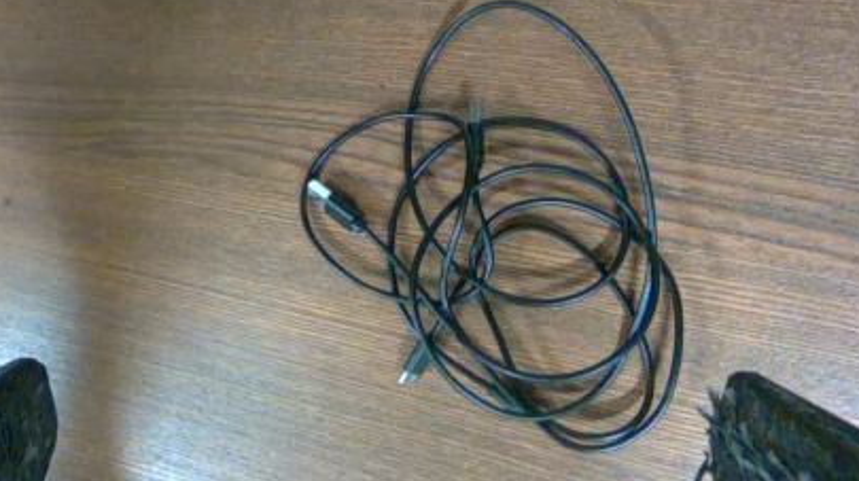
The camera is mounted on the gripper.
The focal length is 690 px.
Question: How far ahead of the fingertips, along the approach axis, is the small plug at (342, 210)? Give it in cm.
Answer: 22.2 cm.

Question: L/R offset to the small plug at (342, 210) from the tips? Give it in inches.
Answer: Left: 1.0 in.

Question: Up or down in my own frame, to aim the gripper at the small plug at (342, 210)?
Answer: Down.

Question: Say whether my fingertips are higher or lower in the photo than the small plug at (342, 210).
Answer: Lower.

